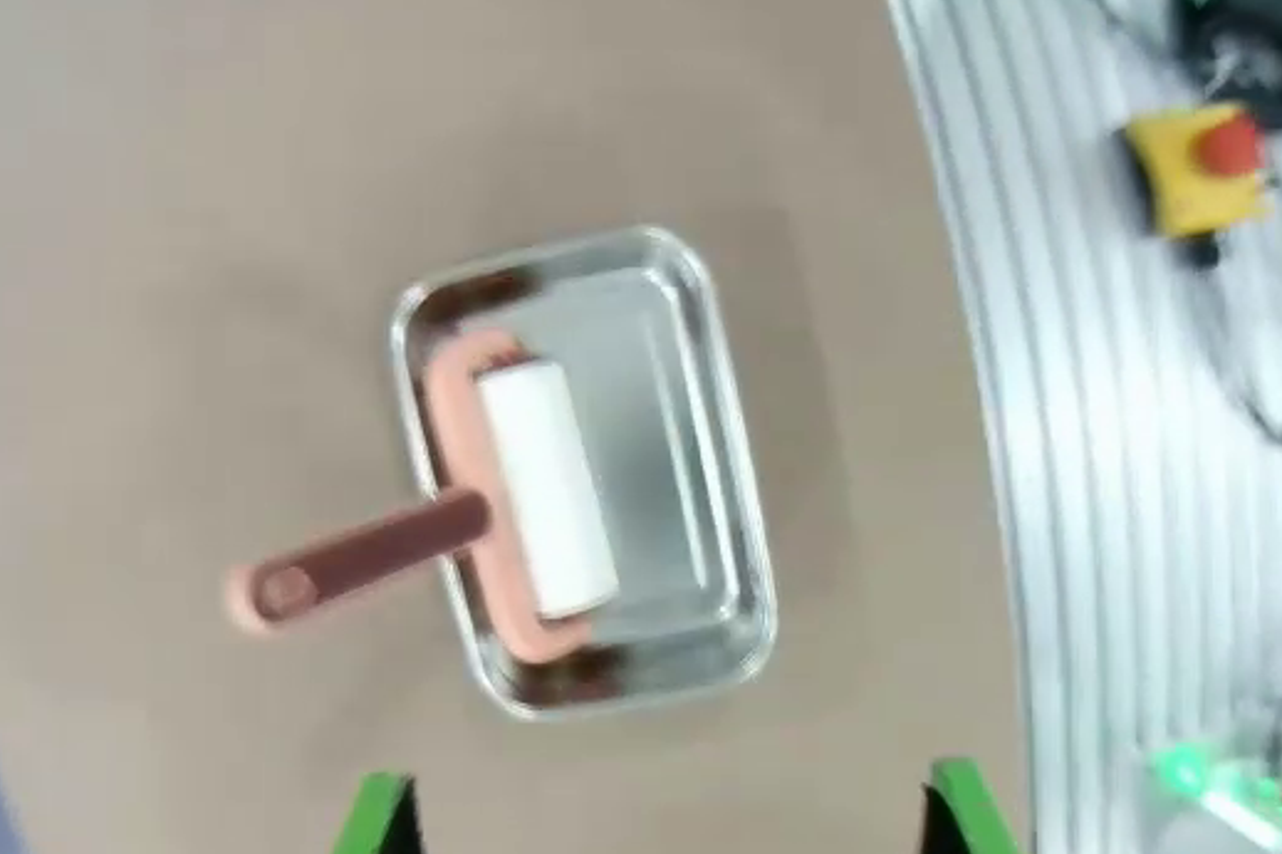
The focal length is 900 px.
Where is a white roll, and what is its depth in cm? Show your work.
Position in the image: (525, 399)
Endpoints: (517, 364), (583, 610)
Span in the image = sqrt((583 - 517)^2 + (610 - 364)^2) = 255 px
Actual span ≈ 10.4 cm
Distance = focal length * actual span / span in the image = 900 * 10.4 / 255 = 36.7 cm
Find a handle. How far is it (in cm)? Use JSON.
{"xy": [273, 592], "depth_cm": 27.0}
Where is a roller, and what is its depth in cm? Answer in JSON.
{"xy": [516, 511], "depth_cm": 35.8}
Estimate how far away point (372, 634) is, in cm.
41.9
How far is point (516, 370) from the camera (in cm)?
35.4
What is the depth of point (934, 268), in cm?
38.6
